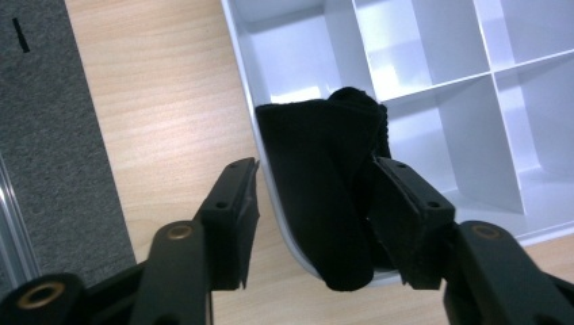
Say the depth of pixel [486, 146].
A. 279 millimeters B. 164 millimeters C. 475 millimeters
B.
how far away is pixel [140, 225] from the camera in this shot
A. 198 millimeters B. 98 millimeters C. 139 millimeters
A.
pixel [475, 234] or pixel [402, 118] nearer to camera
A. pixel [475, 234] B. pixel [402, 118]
A.
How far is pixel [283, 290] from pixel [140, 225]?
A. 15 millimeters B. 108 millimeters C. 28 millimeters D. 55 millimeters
B.
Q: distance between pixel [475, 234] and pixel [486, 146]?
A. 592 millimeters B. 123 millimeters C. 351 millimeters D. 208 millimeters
B.
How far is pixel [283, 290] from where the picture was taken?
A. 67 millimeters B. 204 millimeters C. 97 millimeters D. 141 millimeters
B.
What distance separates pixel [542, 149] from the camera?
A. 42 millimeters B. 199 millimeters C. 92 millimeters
B.
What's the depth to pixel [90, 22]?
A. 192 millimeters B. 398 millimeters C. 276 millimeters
A.
